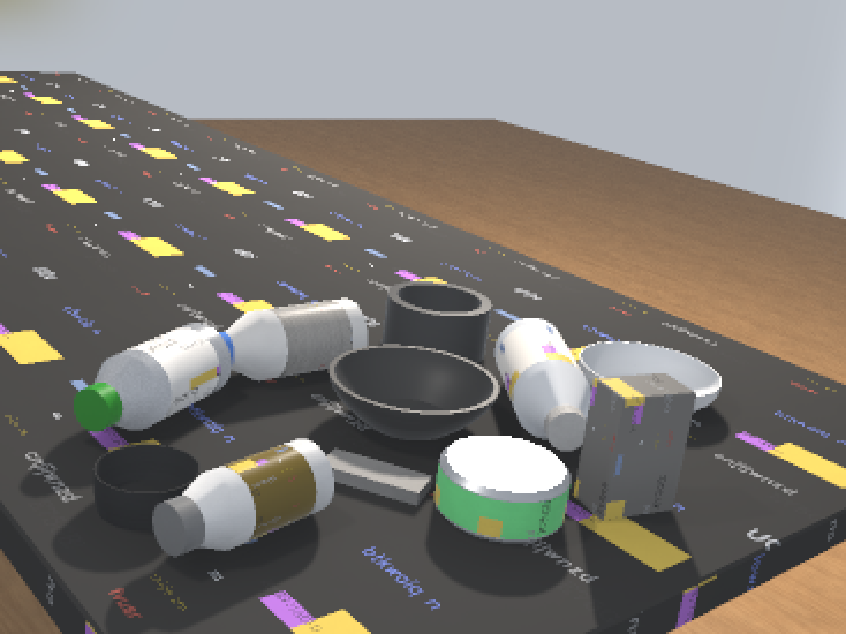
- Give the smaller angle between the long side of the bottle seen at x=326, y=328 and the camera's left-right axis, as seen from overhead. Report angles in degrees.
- 39°.
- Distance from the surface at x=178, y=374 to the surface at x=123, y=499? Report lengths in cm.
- 14.0 cm.
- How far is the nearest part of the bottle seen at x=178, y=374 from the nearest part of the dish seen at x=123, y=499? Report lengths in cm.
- 3.9 cm.
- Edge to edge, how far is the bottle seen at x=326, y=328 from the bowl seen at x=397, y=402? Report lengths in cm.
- 2.5 cm.
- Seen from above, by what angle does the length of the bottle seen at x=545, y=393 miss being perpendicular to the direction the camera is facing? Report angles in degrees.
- 85°.
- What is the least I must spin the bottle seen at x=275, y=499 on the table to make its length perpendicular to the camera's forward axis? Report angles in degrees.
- 49°.
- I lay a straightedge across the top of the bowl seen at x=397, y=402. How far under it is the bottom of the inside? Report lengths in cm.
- 3.3 cm.
